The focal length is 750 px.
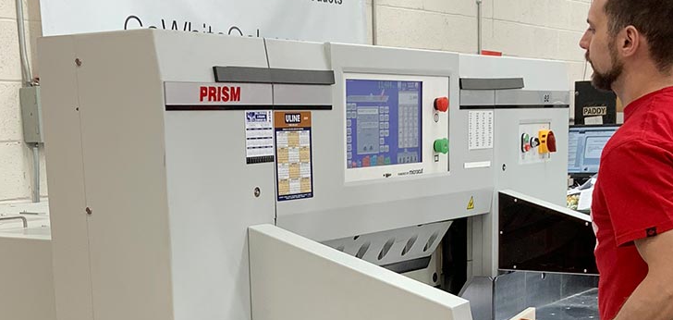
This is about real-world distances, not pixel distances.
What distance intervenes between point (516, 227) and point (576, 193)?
2.94 feet

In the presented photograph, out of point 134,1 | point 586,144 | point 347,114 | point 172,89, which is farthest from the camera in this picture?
point 586,144

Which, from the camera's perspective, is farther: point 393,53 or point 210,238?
point 393,53

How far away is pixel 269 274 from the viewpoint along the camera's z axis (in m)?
1.23

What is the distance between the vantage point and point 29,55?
240 centimetres

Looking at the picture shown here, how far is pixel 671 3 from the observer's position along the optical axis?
4.12 feet

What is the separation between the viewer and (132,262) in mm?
1150

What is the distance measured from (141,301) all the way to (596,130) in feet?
9.57

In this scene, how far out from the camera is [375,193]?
147 centimetres

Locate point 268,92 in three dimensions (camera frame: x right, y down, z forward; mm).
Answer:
(-115, -113, 1260)

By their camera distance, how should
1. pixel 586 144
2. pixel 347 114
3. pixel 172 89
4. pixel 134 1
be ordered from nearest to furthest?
pixel 172 89 < pixel 347 114 < pixel 134 1 < pixel 586 144

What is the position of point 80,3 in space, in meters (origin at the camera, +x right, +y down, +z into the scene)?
(-0.82, -0.50, 2.39)

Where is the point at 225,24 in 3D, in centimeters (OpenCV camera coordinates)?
(-43, -52, 285)

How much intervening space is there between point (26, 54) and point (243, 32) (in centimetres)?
86

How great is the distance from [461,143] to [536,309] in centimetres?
61

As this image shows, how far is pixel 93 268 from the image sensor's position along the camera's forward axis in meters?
1.20

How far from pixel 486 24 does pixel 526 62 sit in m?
2.70

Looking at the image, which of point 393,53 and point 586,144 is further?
point 586,144

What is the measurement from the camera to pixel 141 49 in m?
1.10

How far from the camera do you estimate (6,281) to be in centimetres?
138

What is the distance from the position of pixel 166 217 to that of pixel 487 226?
0.93m

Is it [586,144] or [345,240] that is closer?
[345,240]

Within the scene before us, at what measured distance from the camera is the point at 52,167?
4.03 ft
